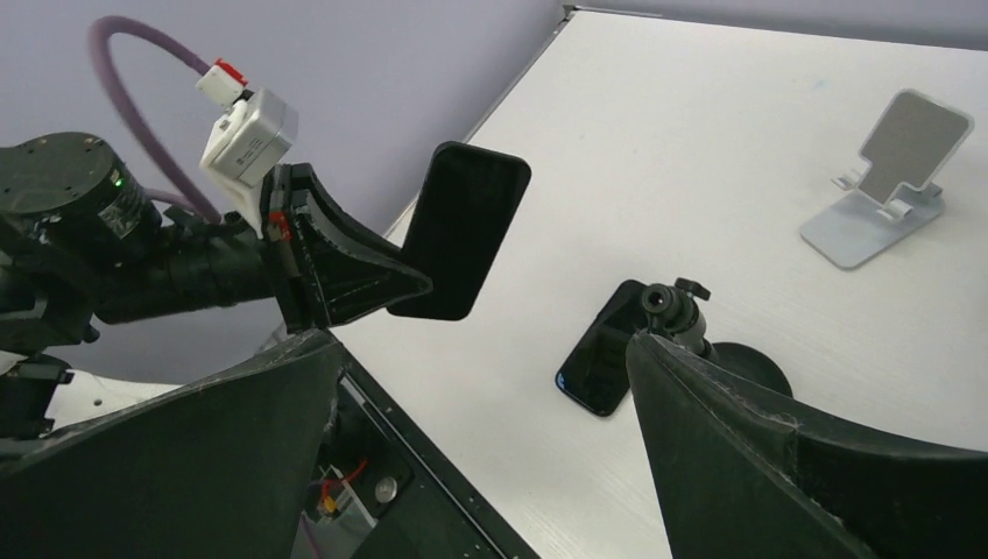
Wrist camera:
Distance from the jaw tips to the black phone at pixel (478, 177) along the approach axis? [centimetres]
About 17.9 cm
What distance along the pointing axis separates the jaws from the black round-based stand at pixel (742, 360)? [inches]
About 6.5 in
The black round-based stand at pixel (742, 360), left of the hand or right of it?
Right
